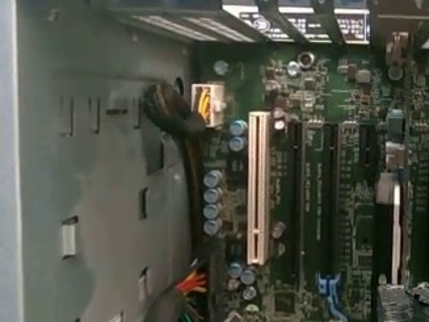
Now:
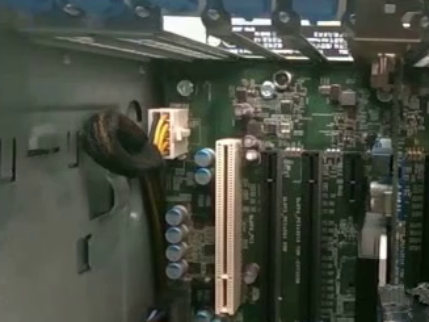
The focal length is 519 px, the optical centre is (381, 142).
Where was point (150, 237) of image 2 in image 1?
[189, 198]
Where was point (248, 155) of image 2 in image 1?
[277, 125]
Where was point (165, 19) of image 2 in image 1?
[224, 1]
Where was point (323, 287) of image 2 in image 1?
[341, 242]
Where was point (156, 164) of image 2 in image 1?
[201, 131]
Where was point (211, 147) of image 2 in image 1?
[244, 119]
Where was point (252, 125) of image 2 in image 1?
[279, 100]
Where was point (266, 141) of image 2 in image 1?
[292, 114]
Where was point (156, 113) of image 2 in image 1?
[199, 88]
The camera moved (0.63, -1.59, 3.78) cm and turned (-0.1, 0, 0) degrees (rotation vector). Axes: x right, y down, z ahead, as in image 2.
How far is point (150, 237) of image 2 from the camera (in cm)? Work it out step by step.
Same point in image 1: (189, 198)
Lens distortion: small
With the camera's turn undone = (189, 198) rotated by (0.1, 0, 0) degrees = (189, 197)
Shift in y = 197 - 237 = -40 px
Pixels from centre = 197 - 142 = 55 px
Depth = (focal length * move down - pixels from centre * move ahead) / shift = (519 * (-1.59) - 55 * 3.78) / (-40) = (-825.21 - 207.9) / (-40) = -1033.11 / (-40) = 25.8 cm
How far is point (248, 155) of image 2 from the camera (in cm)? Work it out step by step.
Same point in image 1: (277, 125)
Lens distortion: small
With the camera's turn undone = (277, 125) rotated by (0.1, 0, 0) degrees = (277, 124)
Shift in y = 124 - 155 = -31 px
Pixels from centre = 124 - 142 = -18 px
Depth = (focal length * move down - pixels from centre * move ahead) / shift = (519 * (-1.59) - (-18) * 3.78) / (-31) = (-825.21 - (-68.04)) / (-31) = -757.17 / (-31) = 24.4 cm
